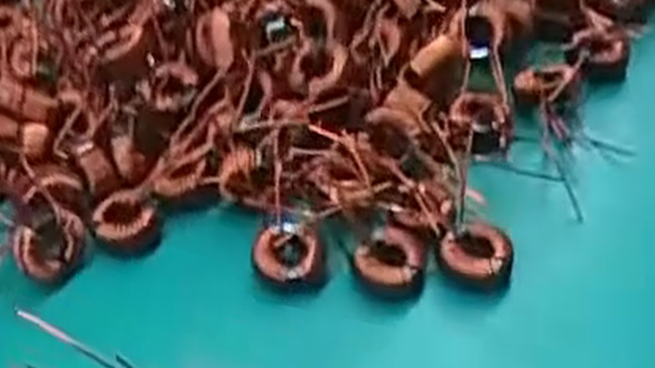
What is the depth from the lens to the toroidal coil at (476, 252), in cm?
39.1
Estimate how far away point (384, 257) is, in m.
0.386
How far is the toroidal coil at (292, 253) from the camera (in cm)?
39.0
